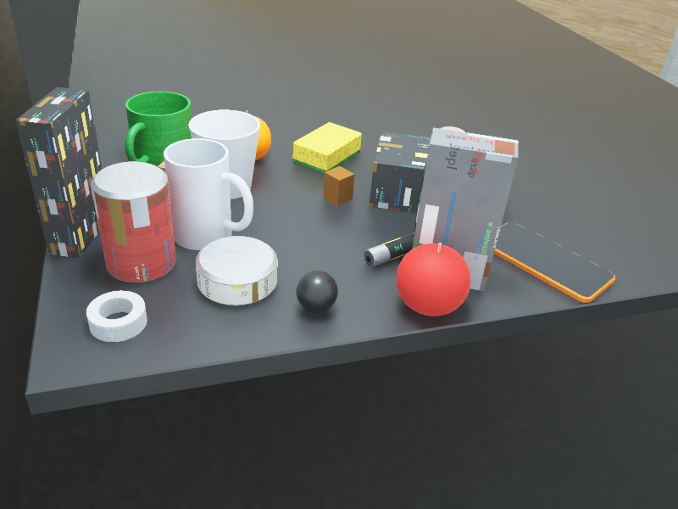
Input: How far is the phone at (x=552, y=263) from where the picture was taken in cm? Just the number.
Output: 73.8
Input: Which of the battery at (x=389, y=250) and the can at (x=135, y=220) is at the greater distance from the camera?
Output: battery
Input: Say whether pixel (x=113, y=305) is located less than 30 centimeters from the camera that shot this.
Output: No.
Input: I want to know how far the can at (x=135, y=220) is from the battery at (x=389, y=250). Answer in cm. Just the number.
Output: 27.8
